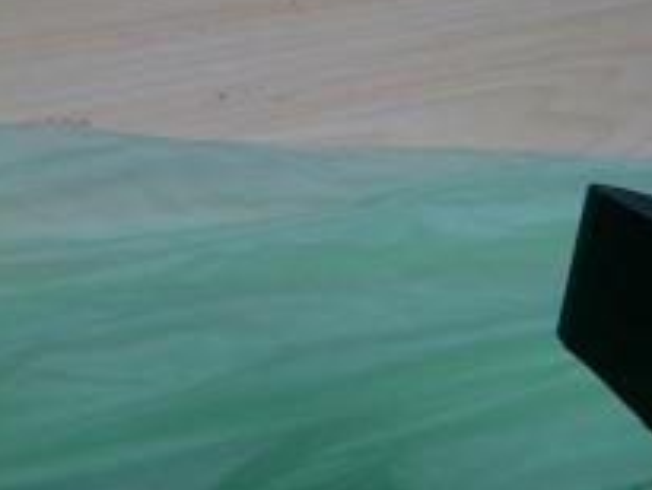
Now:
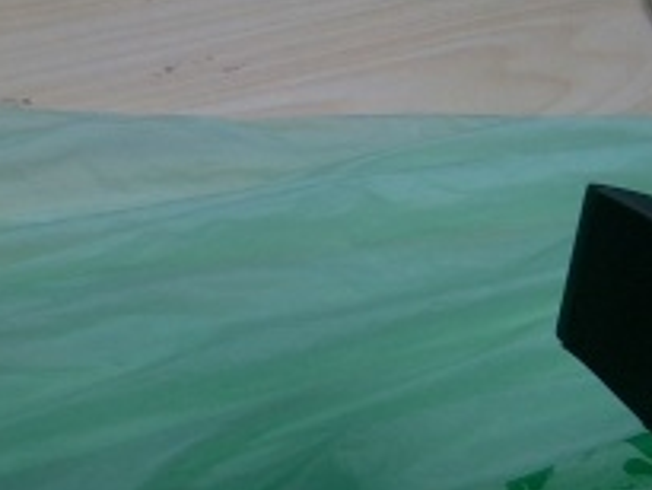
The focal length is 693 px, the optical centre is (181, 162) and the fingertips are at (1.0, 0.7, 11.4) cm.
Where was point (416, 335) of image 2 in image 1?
[468, 363]
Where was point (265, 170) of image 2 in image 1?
[317, 197]
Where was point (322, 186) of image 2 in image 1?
[373, 215]
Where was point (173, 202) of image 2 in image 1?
[228, 224]
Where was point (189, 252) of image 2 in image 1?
[245, 274]
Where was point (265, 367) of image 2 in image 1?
[323, 386]
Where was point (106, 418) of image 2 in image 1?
[171, 428]
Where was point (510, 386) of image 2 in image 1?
[561, 418]
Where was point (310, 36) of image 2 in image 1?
[357, 70]
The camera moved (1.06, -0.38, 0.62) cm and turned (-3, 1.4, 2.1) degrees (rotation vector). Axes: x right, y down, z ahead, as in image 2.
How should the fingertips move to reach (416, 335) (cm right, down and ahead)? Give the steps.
In image 1: (468, 363)
Lens distortion: small
With the camera's turn undone = (468, 363) rotated by (3, -1.4, -2.1) degrees = (451, 312)
Shift in x = 451 - 416 = 35 px
Pixels from centre = 451 - 181 = 270 px
Depth = (focal length · move right - pixels from centre · move ahead) / shift = (693 · 1.06 - 270 · 0.62) / 35 = (734.58 - 167.4) / 35 = 567.18 / 35 = 16.2 cm
Right of the camera = (x - centre x) · depth / focal length = (416 - 181) · 16.2 / 693 = 5.5 cm
Down from the camera = (y - centre y) · depth / focal length = (335 - 162) · 16.2 / 693 = 4.0 cm
Offset = (right, down, depth) - fingertips = (5.5, 4.0, 16.2) - (1.0, 0.7, 11.4) = (4.5, 3.3, 4.8) cm
Between the fingers? no
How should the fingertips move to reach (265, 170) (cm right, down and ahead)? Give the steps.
In image 1: (317, 197)
Lens distortion: small
With the camera's turn undone = (317, 197) rotated by (3, -1.4, -2.1) degrees = (300, 156)
Shift in x = 300 - 265 = 35 px
Pixels from centre = 300 - 181 = 119 px
Depth = (focal length · move right - pixels from centre · move ahead) / shift = (693 · 1.06 - 119 · 0.62) / 35 = (734.58 - 73.78) / 35 = 660.8 / 35 = 18.9 cm
Right of the camera = (x - centre x) · depth / focal length = (265 - 181) · 18.9 / 693 = 2.3 cm
Down from the camera = (y - centre y) · depth / focal length = (170 - 162) · 18.9 / 693 = 0.2 cm
Offset = (right, down, depth) - fingertips = (2.3, 0.2, 18.9) - (1.0, 0.7, 11.4) = (1.3, -0.5, 7.5) cm
Between the fingers? no
